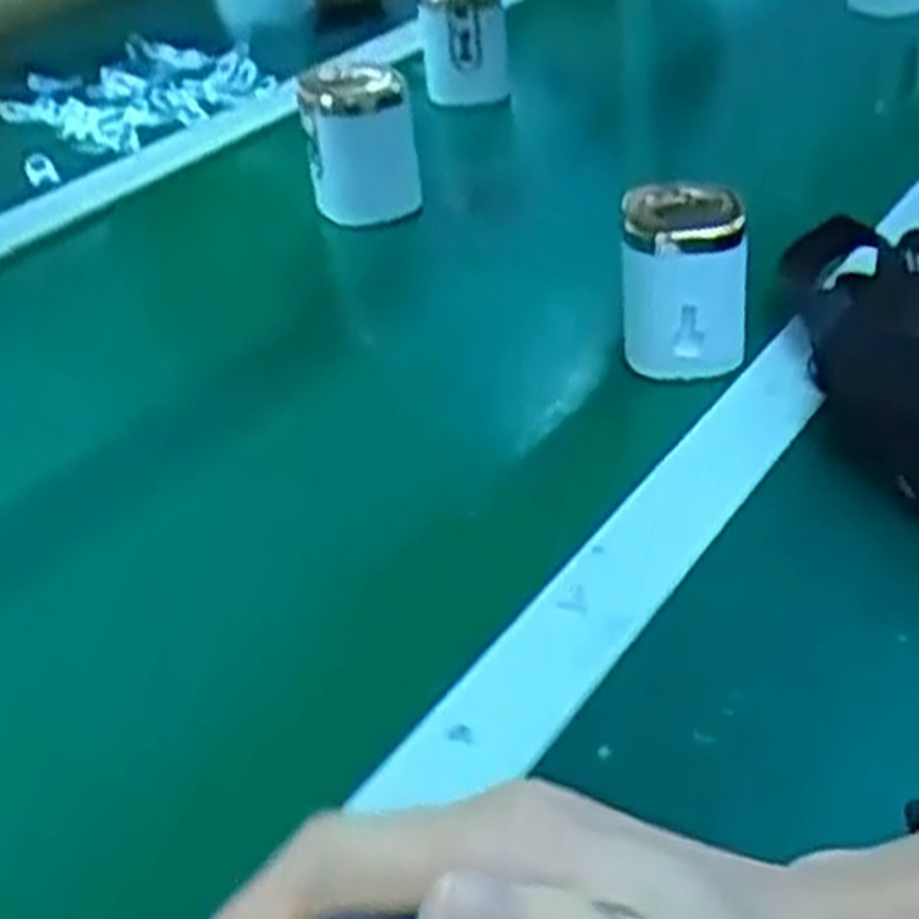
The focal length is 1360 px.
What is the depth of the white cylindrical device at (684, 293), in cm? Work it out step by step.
Edges: (684, 181), (684, 382)
Real size: about 9.1 cm
Apparent size = 382 - 181 = 201 px
Distance from the camera = focal length * real size / apparent size = 1360 * 9.1 / 201 = 61.6 cm
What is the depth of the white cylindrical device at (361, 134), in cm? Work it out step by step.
Edges: (347, 61), (373, 227)
Real size: about 9.6 cm
Apparent size = sqrt((373 - 347)^2 + (227 - 61)^2) = 168 px
Distance from the camera = focal length * real size / apparent size = 1360 * 9.6 / 168 = 77.7 cm
